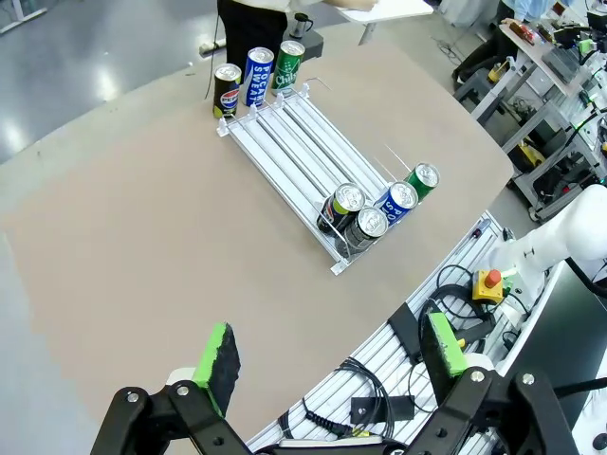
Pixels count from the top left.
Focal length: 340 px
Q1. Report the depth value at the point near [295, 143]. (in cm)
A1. About 70 centimetres from the camera.

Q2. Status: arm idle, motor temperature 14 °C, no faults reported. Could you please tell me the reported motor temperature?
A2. The reported motor temperature is 14 °C.

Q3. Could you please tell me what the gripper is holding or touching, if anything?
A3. The gripper isn't holding or touching anything.

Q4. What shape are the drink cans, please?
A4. The drink cans are cylindrical.

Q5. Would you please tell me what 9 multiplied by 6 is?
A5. 9 multiplied by 6 is 54.

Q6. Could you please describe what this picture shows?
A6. A robot gripper with green-and-black fingertips is above a brown work surface, where several drink cans stand at both ends of a sloping, pale metal rack, with cables and equipment nearby.

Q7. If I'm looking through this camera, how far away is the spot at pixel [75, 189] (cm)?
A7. About 55 centimetres from the camera.

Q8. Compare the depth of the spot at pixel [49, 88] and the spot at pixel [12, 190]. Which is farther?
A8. The spot at pixel [49, 88] is farther.

